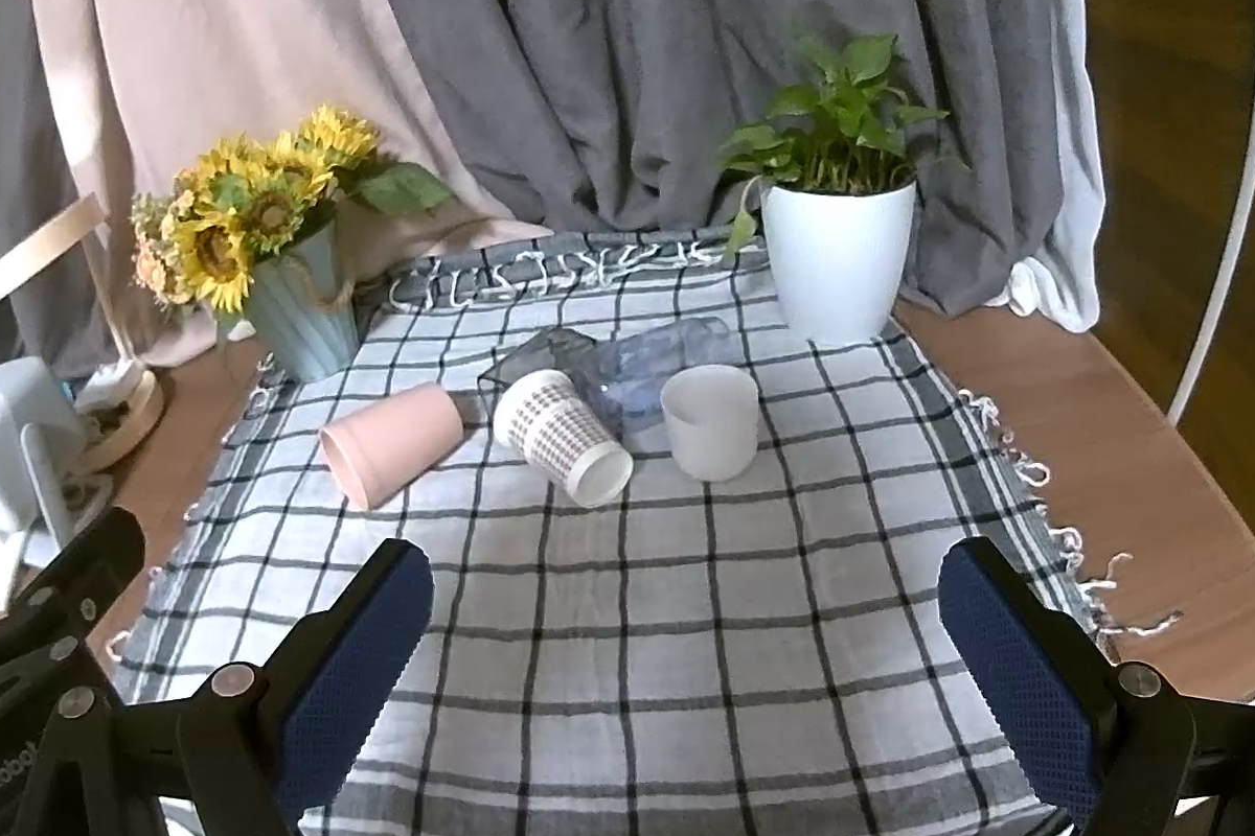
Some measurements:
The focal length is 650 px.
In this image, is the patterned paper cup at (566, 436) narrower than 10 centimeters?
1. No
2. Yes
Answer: 2
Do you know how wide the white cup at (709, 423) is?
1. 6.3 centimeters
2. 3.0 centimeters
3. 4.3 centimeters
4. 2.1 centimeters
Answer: 1
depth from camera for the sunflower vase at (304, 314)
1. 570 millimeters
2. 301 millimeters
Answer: 1
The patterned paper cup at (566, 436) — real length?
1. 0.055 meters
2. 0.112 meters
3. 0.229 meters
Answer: 2
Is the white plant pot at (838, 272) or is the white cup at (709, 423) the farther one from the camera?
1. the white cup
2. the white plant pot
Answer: 2
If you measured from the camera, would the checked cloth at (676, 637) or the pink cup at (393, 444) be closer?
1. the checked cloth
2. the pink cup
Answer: 1
